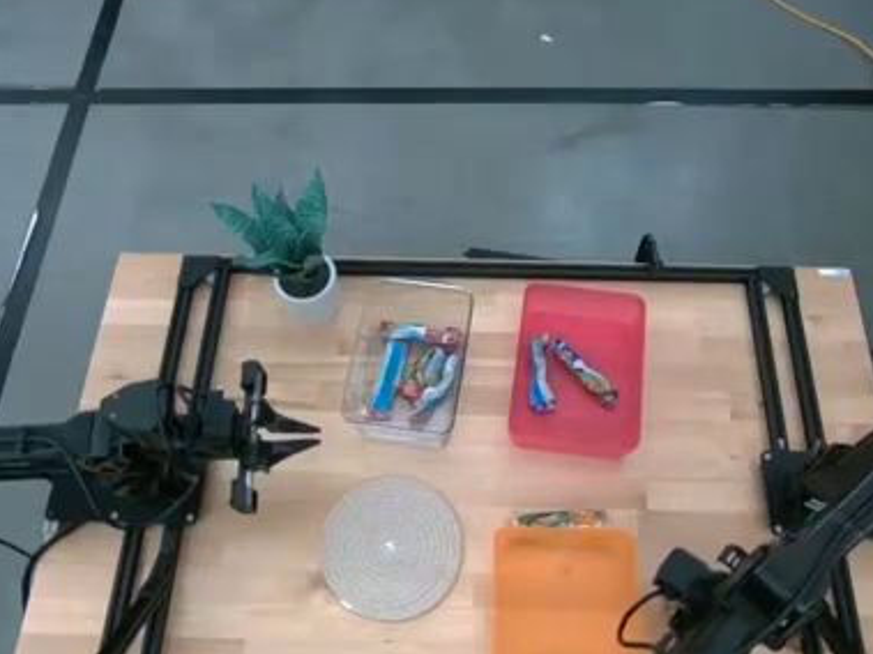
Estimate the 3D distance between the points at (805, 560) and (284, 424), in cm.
59.0
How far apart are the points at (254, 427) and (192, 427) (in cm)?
7.1
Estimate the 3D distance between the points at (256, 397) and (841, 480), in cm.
72.2
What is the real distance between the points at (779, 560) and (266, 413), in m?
0.588
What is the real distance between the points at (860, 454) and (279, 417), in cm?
68.1
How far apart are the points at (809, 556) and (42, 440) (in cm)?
85.6
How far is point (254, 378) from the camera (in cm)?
88.4
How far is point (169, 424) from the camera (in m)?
0.825
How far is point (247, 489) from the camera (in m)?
0.844
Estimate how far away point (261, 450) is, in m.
0.862
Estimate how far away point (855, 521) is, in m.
0.689
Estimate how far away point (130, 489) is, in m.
0.931
